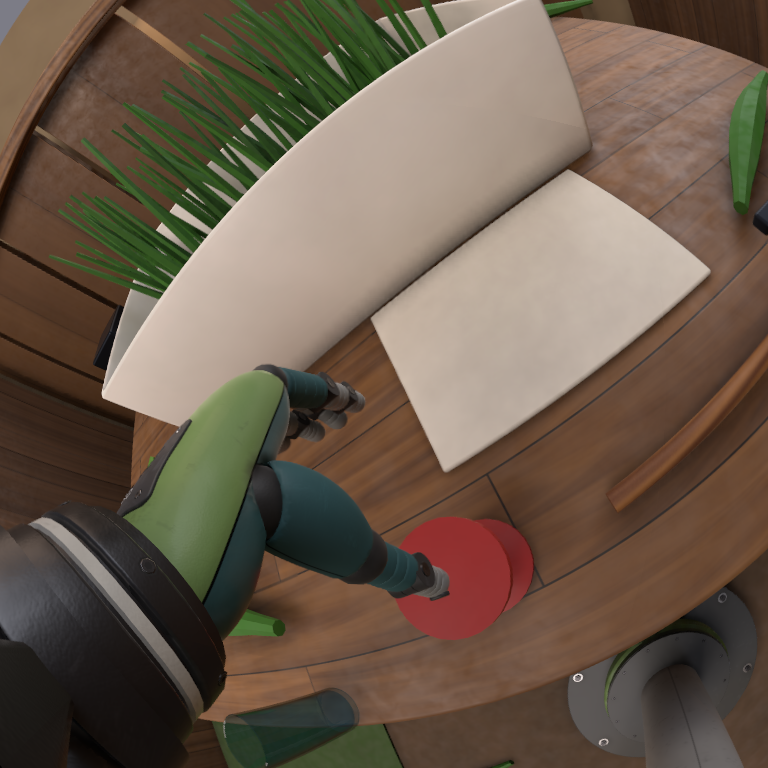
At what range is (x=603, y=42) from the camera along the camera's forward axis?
0.464 meters

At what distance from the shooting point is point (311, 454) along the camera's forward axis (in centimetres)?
50.0

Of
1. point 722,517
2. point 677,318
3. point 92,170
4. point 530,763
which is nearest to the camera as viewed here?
point 722,517

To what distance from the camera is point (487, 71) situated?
0.943ft

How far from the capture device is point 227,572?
0.217ft

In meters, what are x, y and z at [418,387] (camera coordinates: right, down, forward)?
(0.041, 0.004, 0.428)

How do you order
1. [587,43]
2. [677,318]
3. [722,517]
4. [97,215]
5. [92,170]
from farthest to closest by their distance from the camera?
[92,170] → [587,43] → [97,215] → [677,318] → [722,517]

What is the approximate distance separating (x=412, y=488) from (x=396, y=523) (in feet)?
0.147

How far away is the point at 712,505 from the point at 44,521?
15.78 inches

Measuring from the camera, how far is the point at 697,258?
0.272 meters

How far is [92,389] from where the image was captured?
1.871 metres

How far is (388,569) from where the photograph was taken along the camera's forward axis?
12.0cm

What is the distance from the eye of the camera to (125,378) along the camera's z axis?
44.0 centimetres

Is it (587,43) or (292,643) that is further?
(587,43)

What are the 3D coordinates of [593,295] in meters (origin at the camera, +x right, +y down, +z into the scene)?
(0.228, -0.096, 0.337)

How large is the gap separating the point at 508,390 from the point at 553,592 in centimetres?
21.0

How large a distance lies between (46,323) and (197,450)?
92.11 inches

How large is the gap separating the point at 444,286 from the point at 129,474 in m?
2.403

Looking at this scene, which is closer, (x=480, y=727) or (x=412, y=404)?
(x=412, y=404)

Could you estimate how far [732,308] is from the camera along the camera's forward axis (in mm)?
241

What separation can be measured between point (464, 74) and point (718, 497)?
19.51 inches

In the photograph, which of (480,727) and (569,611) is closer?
(569,611)

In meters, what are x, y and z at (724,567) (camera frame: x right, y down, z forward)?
(0.295, 0.159, 0.180)
